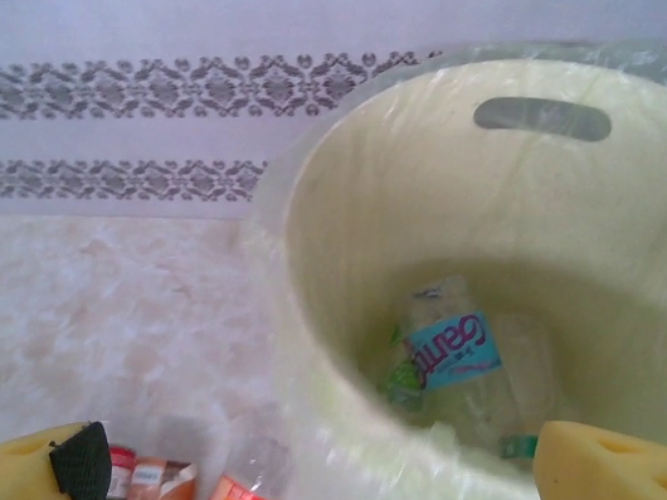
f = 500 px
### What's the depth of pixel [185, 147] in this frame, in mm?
Depth: 565 mm.

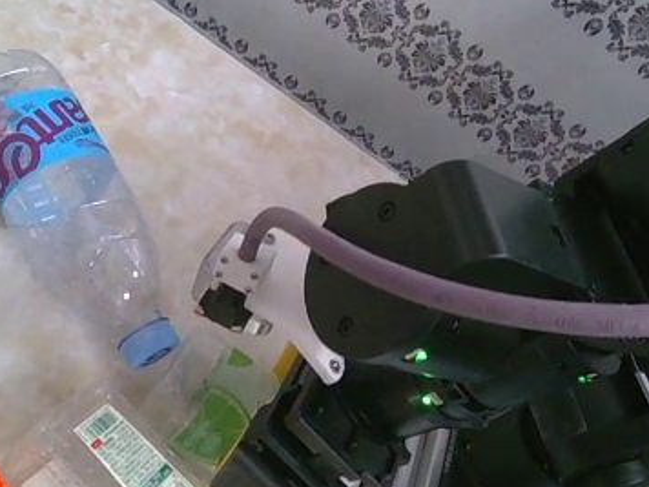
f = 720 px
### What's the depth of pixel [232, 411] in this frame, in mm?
Depth: 361 mm.

